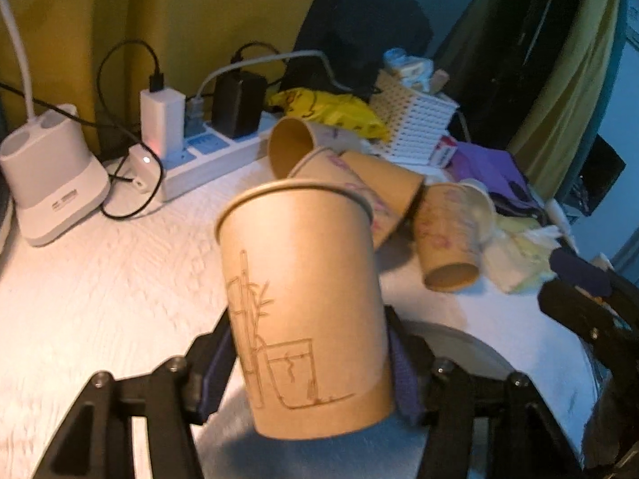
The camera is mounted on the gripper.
Looking at the plain tan cup at [305, 308], how wide is it? (in inches) A rough figure will do. Number only.
=> 2
